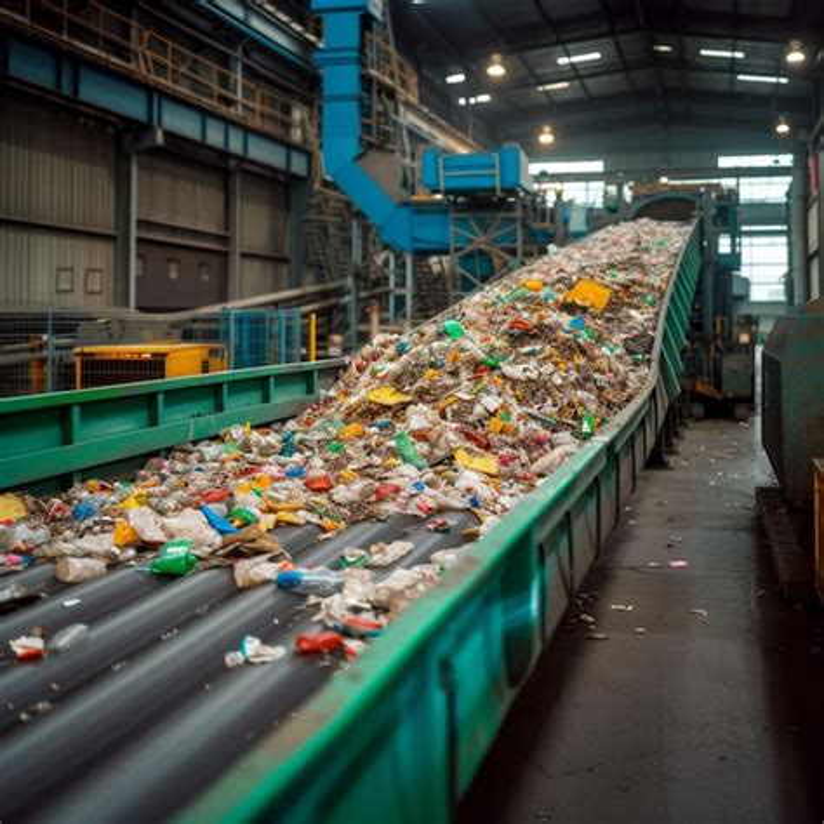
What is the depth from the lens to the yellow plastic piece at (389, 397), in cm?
542.6
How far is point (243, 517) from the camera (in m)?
3.664
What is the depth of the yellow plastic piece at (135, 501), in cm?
400.4
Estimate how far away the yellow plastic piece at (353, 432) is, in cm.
503.7
